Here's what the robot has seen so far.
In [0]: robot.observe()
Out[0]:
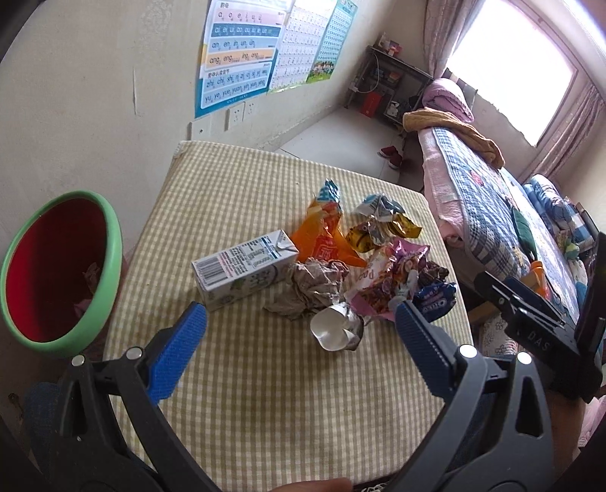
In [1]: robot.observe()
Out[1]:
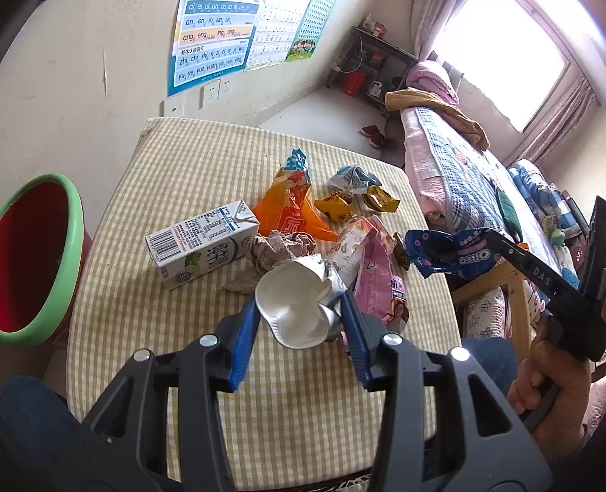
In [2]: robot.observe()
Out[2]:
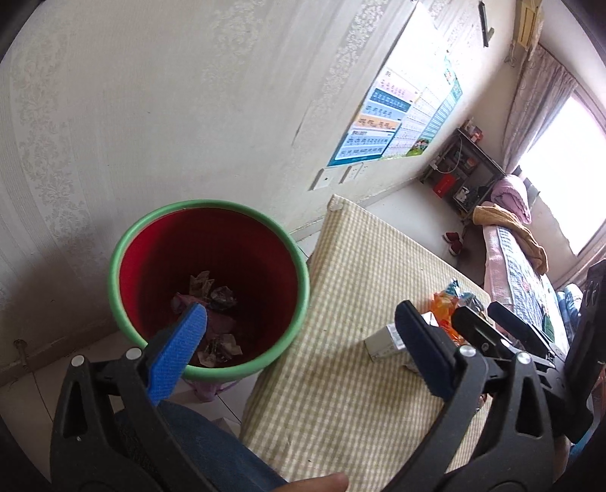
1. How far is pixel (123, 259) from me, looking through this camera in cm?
21.6
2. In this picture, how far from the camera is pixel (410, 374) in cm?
28.5
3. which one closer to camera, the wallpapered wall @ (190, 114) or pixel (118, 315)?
pixel (118, 315)
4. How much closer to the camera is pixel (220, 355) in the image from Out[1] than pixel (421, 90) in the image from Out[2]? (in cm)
61.2
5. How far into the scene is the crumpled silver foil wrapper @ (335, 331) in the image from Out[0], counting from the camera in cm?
20.5
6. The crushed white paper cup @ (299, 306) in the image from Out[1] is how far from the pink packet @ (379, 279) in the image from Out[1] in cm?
17.0
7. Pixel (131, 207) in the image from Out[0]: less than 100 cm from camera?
yes
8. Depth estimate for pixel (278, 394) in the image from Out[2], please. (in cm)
21.4
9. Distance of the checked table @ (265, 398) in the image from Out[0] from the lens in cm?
19.7
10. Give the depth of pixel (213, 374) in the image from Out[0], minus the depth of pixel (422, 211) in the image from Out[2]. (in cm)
-155.0
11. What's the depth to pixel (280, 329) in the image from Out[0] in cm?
24.8
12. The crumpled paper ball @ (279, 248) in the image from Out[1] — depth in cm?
21.3
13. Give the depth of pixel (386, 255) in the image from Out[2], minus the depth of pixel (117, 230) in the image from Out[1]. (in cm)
22.0
